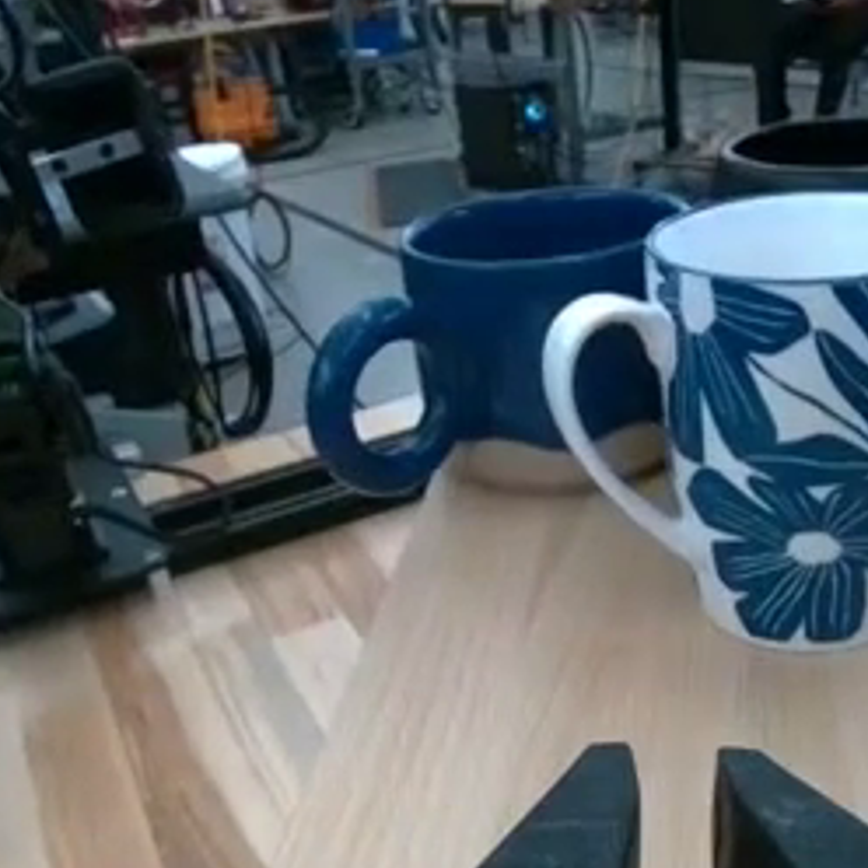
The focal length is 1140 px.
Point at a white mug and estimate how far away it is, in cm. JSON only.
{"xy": [806, 327], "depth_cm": 24.3}
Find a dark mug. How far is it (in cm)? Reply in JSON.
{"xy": [533, 274], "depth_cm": 34.2}
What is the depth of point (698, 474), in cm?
28.1
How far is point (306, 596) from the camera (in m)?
0.646
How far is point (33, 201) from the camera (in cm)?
43.9
